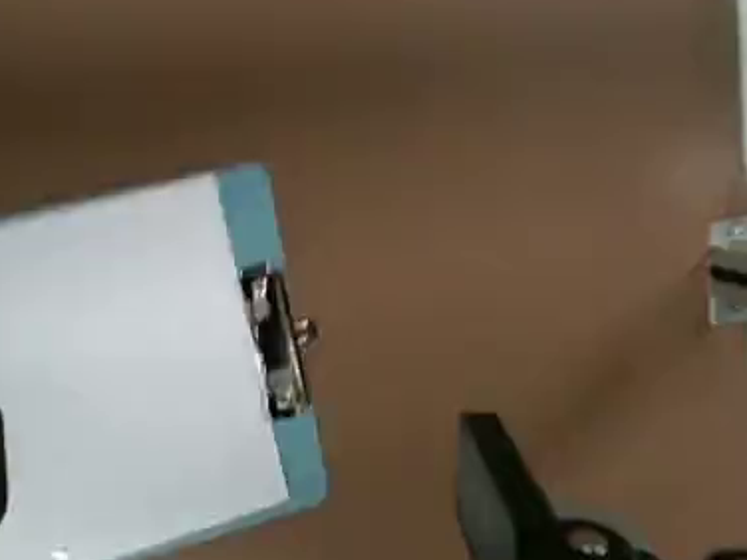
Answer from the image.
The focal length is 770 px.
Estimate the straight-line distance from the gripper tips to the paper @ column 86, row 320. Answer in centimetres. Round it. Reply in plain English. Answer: The separation between the fingertips and the paper @ column 86, row 320 measures 32 cm.
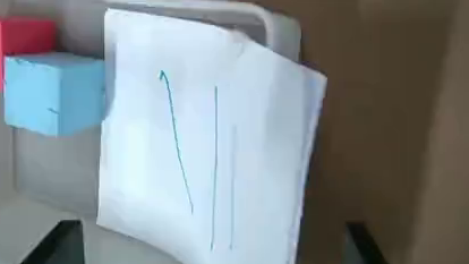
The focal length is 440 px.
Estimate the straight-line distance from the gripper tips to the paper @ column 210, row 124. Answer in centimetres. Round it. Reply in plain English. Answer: The separation between the fingertips and the paper @ column 210, row 124 measures 22 cm.
